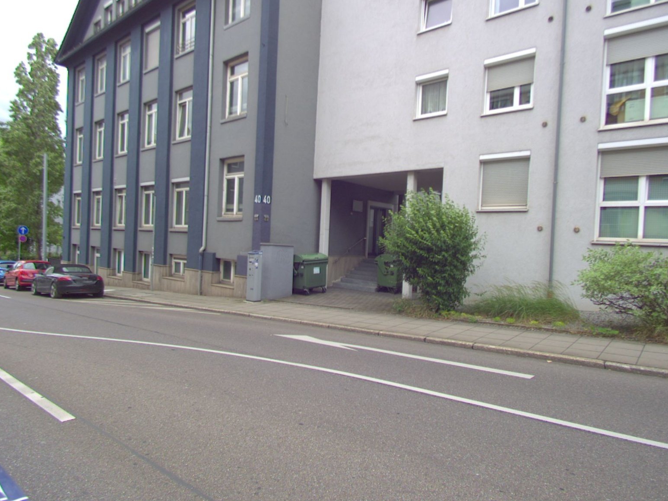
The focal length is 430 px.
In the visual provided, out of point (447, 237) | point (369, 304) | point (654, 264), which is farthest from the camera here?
point (369, 304)

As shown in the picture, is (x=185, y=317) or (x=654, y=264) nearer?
(x=654, y=264)

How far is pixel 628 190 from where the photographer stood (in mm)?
10586

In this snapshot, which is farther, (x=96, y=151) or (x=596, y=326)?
(x=96, y=151)

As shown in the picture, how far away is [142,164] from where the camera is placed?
20831 millimetres

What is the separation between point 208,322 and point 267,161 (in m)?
6.52

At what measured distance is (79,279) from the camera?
55.1 ft

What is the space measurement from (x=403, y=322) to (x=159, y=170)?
14.3 metres

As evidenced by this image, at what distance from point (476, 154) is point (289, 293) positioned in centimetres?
758

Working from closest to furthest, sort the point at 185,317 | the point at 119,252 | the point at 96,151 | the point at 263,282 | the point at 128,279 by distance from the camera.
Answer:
the point at 185,317, the point at 263,282, the point at 128,279, the point at 119,252, the point at 96,151

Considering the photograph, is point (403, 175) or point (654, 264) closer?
point (654, 264)

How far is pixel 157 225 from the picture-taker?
19621 millimetres

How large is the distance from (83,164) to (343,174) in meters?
18.1

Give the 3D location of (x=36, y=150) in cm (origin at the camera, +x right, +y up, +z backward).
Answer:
(-2502, 821, -3574)

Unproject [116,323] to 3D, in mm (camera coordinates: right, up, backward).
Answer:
(-5157, -1684, -10114)

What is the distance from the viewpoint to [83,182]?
82.9 ft

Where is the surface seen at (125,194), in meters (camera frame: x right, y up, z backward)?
(-10.97, 2.87, -22.38)

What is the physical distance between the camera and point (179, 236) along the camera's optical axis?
1864 cm

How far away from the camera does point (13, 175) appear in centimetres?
3684

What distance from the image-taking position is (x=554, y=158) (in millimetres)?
11427

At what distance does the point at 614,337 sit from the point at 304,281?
9.41m

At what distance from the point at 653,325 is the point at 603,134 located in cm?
485

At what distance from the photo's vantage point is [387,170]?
48.4ft
